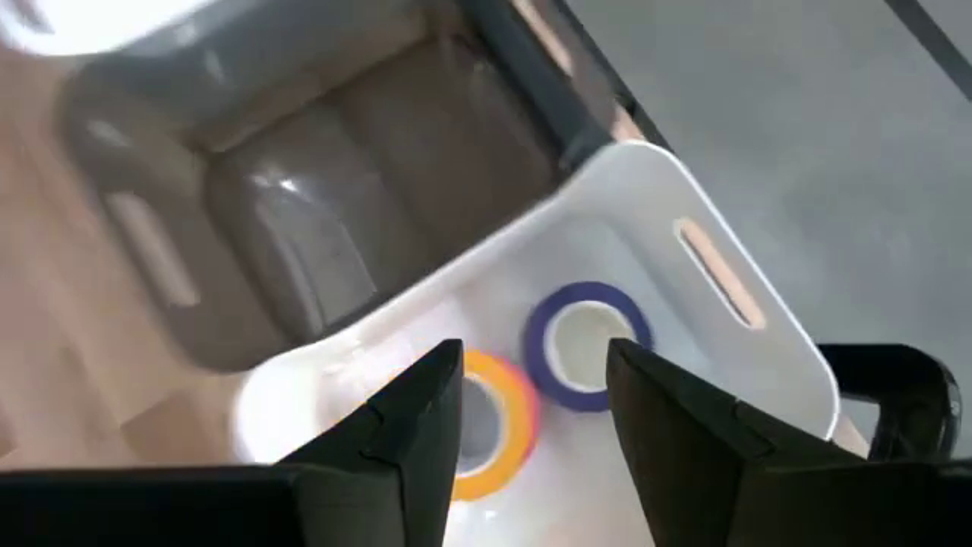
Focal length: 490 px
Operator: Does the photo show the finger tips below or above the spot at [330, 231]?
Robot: below
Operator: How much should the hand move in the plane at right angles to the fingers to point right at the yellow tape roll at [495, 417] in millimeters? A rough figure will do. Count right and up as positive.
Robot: [-10, -71]
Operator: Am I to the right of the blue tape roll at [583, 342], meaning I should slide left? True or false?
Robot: false
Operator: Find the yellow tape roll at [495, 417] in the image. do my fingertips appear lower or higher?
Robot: higher
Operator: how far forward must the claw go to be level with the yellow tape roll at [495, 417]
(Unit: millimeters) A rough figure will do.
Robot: 74
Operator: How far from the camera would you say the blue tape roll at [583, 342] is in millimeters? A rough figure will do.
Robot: 234
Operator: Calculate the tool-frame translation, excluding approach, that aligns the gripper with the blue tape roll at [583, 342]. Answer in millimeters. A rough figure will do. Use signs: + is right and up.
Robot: [32, -57]
